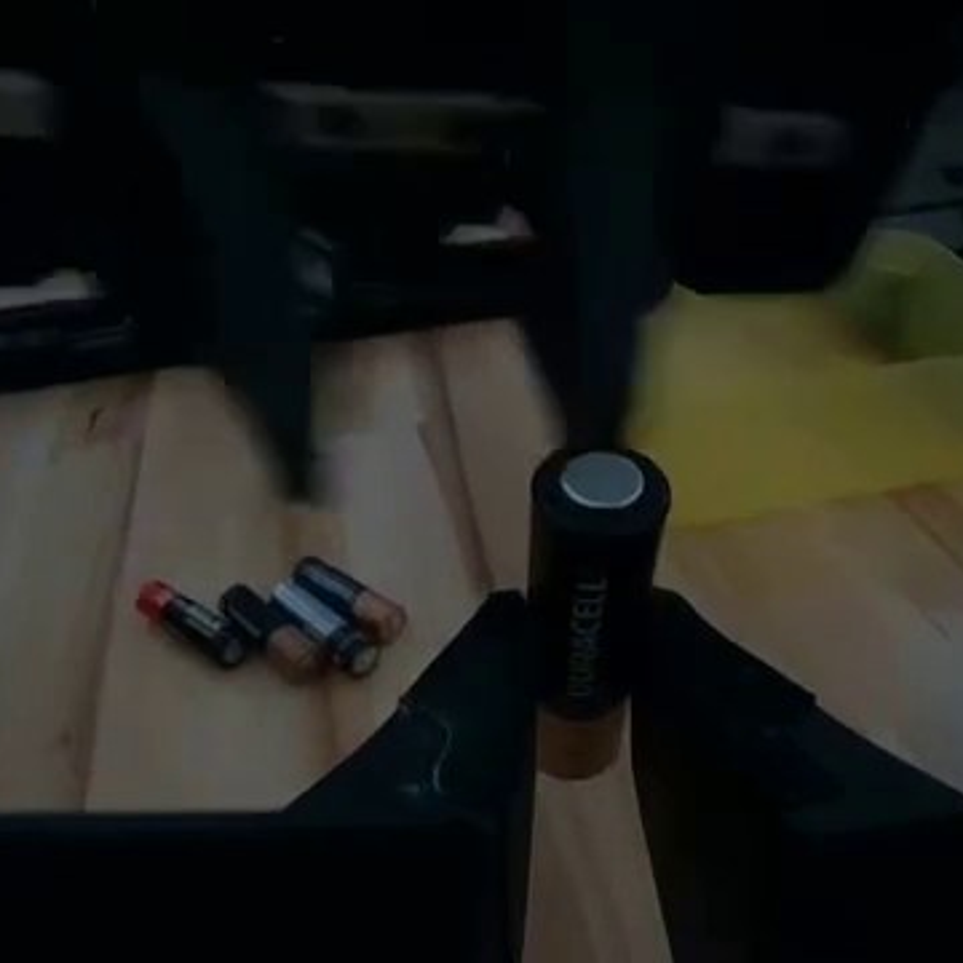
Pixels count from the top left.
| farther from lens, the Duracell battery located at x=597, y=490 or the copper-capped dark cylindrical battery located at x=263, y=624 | the copper-capped dark cylindrical battery |
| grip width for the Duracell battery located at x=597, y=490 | 13 millimeters |
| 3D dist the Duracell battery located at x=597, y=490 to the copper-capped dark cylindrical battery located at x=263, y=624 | 242 millimeters |
